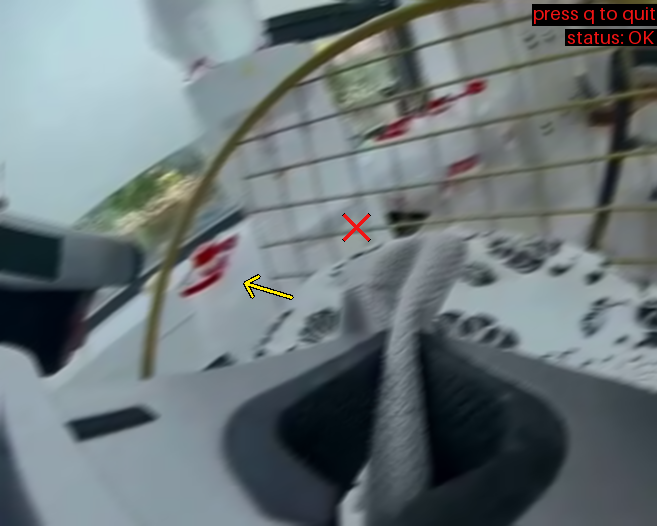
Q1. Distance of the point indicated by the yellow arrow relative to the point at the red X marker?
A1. 31.6cm.

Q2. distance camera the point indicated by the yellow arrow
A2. 68.6cm.

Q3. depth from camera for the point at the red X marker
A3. 74.9cm.

